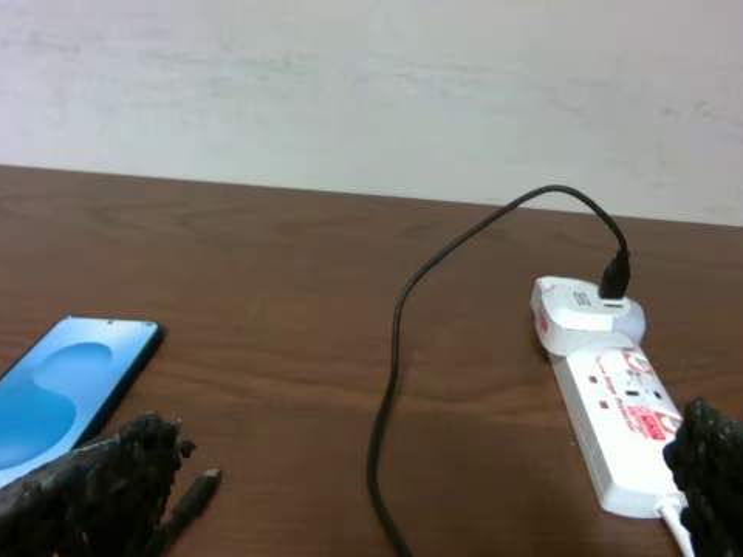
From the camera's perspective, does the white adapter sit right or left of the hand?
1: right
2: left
1
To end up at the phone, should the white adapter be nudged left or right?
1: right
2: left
2
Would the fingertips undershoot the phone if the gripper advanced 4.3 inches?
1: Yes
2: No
1
